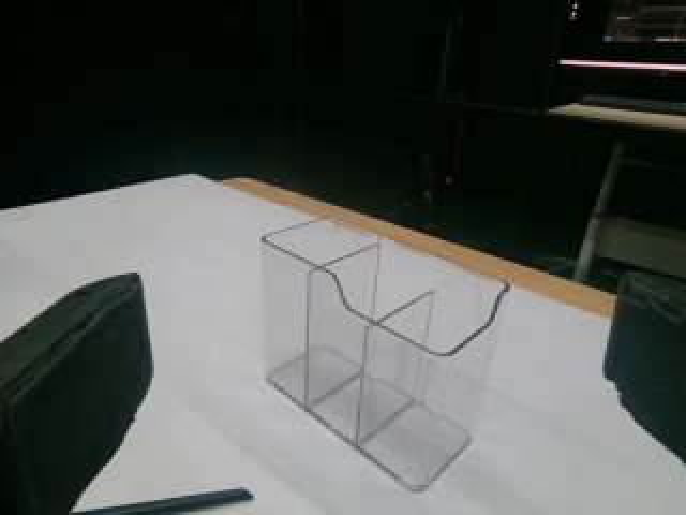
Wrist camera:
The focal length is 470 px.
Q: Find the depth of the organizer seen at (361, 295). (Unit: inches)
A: Roughly 11.2 in
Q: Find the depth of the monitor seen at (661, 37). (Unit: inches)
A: Roughly 51.6 in
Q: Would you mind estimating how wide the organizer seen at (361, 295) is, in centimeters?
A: Roughly 13.1 cm
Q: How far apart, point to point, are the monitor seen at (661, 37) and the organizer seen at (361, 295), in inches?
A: Roughly 59.7 in
